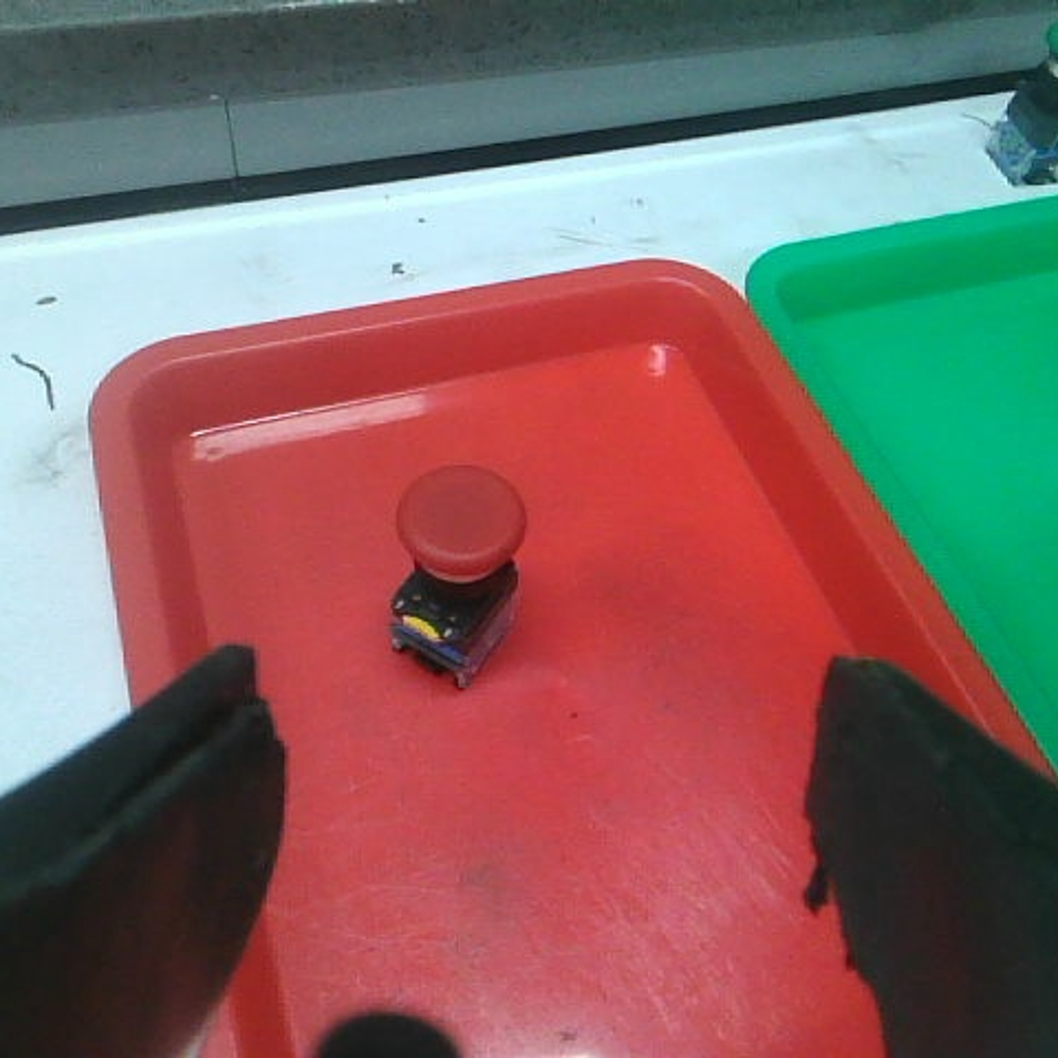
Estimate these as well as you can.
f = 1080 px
Question: How wide is the red button at (x=459, y=516), for grasping purposes?
A: 3.6cm
B: 2.3cm
Answer: A

Question: Depth to the red button at (x=459, y=516), please.
A: 31.8cm
B: 52.1cm
Answer: A

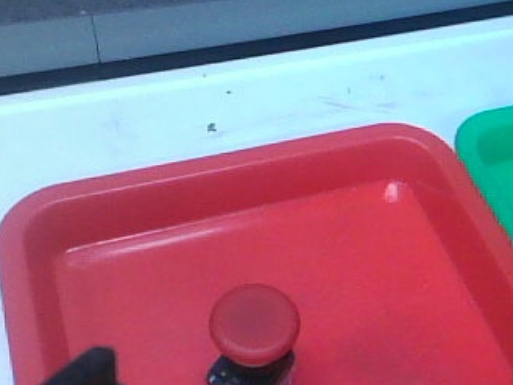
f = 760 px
Question: Depth to the red button at (x=253, y=320), please.
A: 55.2cm
B: 11.1cm
C: 32.4cm
D: 19.0cm
Answer: C

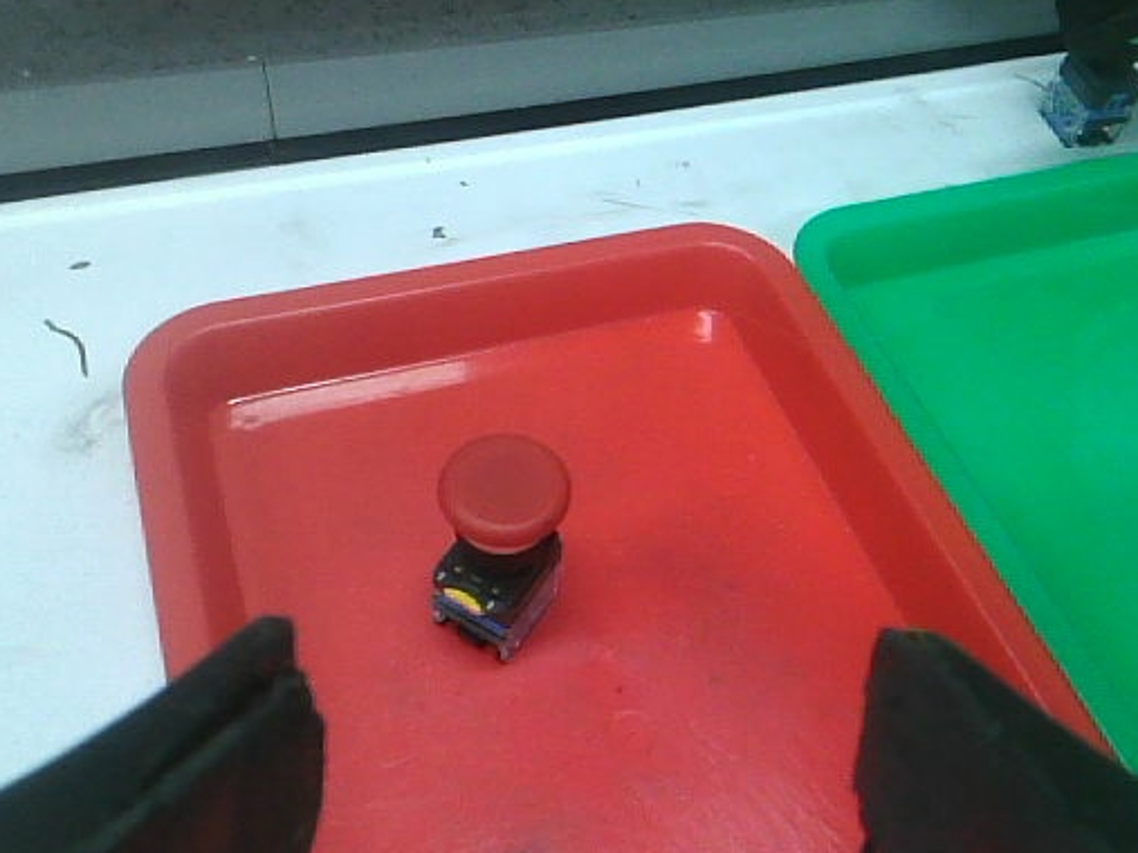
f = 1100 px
Question: Depth to the red button at (x=501, y=485), please.
A: 17.8cm
B: 31.6cm
Answer: B

